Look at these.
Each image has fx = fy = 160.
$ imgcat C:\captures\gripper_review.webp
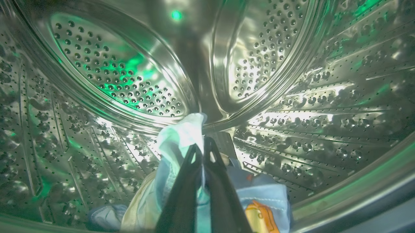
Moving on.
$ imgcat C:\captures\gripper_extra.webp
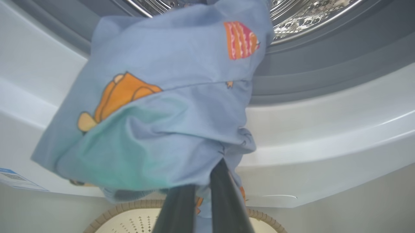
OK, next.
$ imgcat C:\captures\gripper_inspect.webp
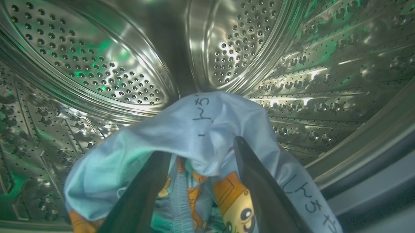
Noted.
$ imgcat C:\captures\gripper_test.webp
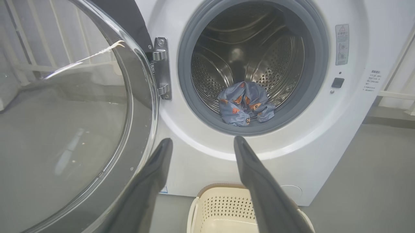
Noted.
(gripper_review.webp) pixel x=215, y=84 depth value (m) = 0.341
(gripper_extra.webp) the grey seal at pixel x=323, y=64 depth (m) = 0.132
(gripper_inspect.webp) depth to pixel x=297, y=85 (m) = 0.273
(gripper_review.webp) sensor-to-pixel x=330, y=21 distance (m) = 0.256
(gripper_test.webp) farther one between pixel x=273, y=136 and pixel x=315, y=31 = pixel x=273, y=136
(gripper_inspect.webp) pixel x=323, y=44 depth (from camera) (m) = 0.241
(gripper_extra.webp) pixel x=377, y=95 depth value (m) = 0.153
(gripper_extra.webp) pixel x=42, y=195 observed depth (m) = 0.321
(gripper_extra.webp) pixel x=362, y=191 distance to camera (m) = 0.530
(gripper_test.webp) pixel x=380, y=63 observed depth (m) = 0.324
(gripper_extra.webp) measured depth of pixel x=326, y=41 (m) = 0.144
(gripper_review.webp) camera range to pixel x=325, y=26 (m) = 0.266
